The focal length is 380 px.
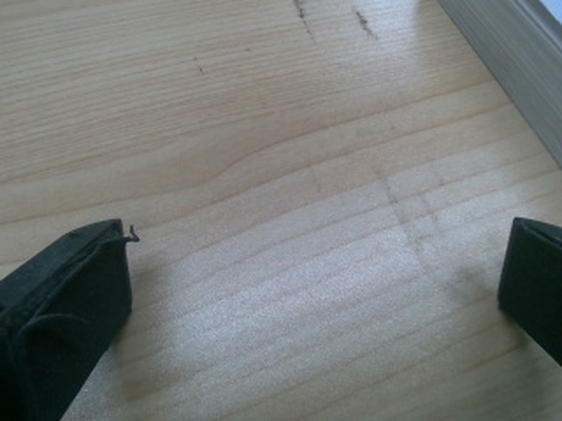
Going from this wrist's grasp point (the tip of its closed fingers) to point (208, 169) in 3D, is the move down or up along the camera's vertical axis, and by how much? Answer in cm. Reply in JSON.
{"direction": "up", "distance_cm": 2.0}

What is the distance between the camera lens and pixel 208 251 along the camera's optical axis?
105 millimetres

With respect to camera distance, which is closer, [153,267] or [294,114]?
[153,267]

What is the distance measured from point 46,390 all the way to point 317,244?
68 millimetres

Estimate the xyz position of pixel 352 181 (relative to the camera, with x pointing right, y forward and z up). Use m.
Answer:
(0.021, 0.114, 0.009)

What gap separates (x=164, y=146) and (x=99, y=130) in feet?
0.075

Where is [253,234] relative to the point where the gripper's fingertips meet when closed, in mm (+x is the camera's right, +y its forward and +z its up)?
(-15, -7, 1)

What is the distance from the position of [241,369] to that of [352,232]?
0.046m

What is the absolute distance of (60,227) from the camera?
4.23 inches

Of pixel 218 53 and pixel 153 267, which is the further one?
pixel 218 53

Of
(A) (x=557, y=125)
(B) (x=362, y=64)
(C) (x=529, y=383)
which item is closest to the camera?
(C) (x=529, y=383)

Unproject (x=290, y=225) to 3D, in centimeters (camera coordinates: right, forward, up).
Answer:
(0.3, 10.8, -0.4)

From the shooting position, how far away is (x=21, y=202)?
0.111 metres

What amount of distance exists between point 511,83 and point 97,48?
145 millimetres

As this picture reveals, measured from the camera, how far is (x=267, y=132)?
0.399 ft

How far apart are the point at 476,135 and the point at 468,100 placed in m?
0.014

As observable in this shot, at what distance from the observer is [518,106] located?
0.410ft

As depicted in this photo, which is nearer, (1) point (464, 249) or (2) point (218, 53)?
(1) point (464, 249)

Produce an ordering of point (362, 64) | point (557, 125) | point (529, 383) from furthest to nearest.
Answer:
point (362, 64)
point (557, 125)
point (529, 383)

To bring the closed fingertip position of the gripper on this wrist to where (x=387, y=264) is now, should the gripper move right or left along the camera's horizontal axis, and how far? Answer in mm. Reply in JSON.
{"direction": "right", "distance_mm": 21}

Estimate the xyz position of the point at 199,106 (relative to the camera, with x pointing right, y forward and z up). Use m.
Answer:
(-0.027, 0.126, 0.035)

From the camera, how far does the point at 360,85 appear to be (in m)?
0.130

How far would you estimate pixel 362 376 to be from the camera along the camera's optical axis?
9.1 centimetres

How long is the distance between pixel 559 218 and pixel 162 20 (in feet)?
0.491

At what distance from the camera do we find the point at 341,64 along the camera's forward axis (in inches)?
5.30

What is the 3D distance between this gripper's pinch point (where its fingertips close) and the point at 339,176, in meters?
0.020

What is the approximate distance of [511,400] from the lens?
8.9 cm
